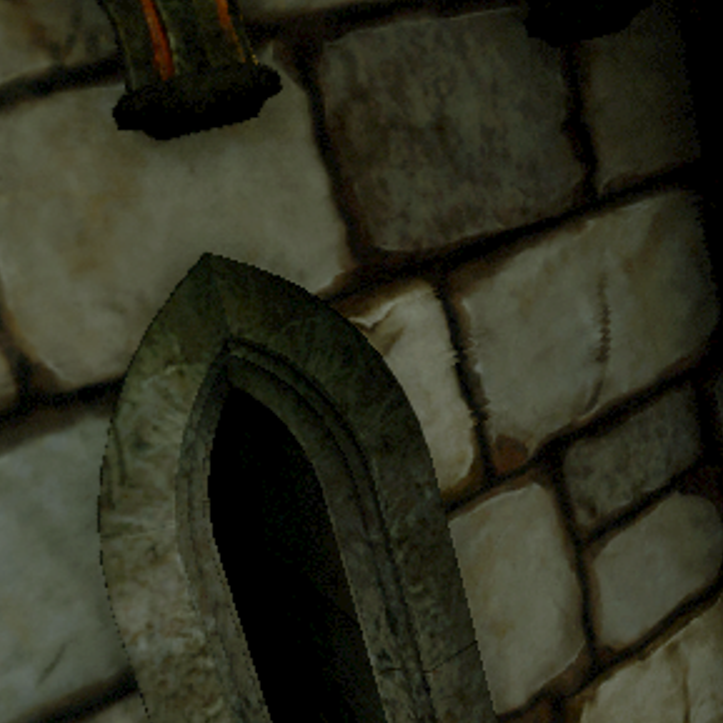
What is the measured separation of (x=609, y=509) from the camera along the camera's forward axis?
3.77 feet

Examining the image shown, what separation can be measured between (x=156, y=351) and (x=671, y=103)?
81cm

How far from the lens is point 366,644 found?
102 centimetres

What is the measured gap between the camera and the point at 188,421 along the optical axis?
82 cm

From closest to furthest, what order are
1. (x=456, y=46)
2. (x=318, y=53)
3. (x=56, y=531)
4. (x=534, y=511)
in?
1. (x=56, y=531)
2. (x=318, y=53)
3. (x=456, y=46)
4. (x=534, y=511)

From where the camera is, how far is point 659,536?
121cm

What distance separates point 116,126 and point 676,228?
802 millimetres

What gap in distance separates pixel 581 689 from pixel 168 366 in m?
0.77

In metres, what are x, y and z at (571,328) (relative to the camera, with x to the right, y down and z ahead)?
(0.28, -0.05, 1.08)

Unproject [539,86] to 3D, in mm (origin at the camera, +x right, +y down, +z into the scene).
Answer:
(227, -354, 998)

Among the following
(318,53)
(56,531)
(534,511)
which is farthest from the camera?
(534,511)

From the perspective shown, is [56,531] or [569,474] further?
[569,474]

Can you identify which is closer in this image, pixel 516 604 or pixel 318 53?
pixel 318 53

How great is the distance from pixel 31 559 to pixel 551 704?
75 centimetres

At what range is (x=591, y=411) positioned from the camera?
43.8 inches

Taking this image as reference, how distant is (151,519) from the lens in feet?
2.67

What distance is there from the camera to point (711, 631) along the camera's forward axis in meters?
1.30

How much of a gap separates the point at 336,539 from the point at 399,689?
8.8 inches

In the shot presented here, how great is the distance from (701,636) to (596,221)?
68 centimetres

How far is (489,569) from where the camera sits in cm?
106

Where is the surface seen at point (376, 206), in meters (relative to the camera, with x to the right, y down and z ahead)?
(0.02, -0.18, 0.89)

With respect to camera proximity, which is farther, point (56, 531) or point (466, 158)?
point (466, 158)

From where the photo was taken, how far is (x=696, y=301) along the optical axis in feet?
3.90
